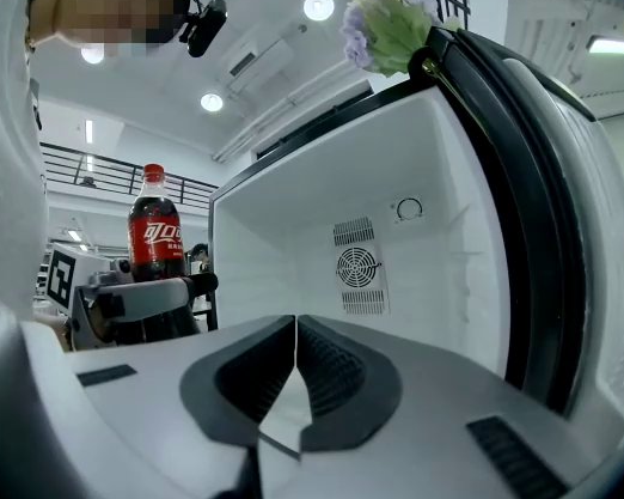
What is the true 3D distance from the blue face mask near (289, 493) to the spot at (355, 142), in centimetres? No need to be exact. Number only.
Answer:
blue face mask not visible
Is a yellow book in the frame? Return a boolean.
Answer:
false
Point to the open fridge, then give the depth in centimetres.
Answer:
(393, 238), 33 centimeters
